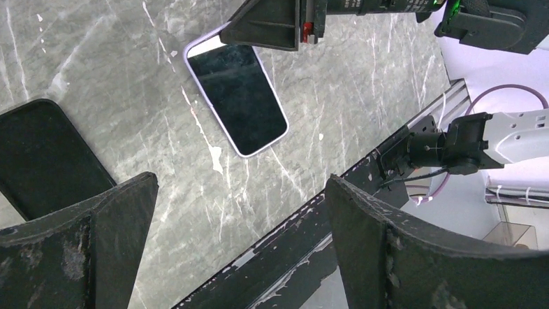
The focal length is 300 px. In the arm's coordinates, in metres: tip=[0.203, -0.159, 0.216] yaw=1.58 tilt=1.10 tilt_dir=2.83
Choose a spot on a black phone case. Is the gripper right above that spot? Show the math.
Black phone case: pixel (27, 147)
Spot straight below the gripper: (145, 177)
Gap right in the picture ≈ -0.106 m
Gap up in the picture ≈ 0.024 m
Picture right, in the arm's axes = (cos(yaw), sin(yaw)) = (cos(1.58), sin(1.58)) = (-0.009, 1.000)
Picture up, in the arm's axes = (-sin(yaw), cos(yaw)) = (-1.000, -0.009)
Move = gap right × picture right + gap up × picture up = -0.106 × (-0.009, 1.000) + 0.024 × (-1.000, -0.009) = (-0.023, -0.106) m
Goal = tip + move = (0.203, -0.159) + (-0.023, -0.106) = (0.180, -0.265) m
Length of the move = √((-0.023)² + (-0.106)²) = 0.108 m
Lined up (within 0.02 m)? 0.108 ≥ 0.02, so no
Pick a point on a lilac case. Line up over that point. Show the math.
Lilac case: pixel (198, 41)
Spot straight below the gripper: (145, 177)
Gap right in the picture ≈ 0.050 m
Gap up in the picture ≈ 0.163 m
Picture right, in the arm's axes = (cos(yaw), sin(yaw)) = (cos(1.58), sin(1.58)) = (-0.009, 1.000)
Picture up, in the arm's axes = (-sin(yaw), cos(yaw)) = (-1.000, -0.009)
Move = gap right × picture right + gap up × picture up = 0.050 × (-0.009, 1.000) + 0.163 × (-1.000, -0.009) = (-0.163, 0.049) m
Goal = tip + move = (0.203, -0.159) + (-0.163, 0.049) = (0.040, -0.110) m
Length of the move = √((-0.163)² + 0.049²) = 0.170 m
Lined up before moving (within 0.02 m)? 0.170 ≥ 0.02, so no
